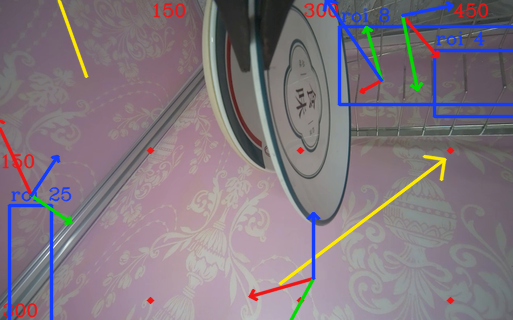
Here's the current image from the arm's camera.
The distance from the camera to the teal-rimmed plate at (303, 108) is 17 cm.
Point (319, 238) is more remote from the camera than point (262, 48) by 19 cm.
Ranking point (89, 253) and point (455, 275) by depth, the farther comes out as point (89, 253).
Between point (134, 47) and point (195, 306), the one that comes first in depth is point (195, 306).
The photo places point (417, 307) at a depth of 20 cm.
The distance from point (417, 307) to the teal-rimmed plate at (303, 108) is 24 cm.
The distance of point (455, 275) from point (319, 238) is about 15 cm.
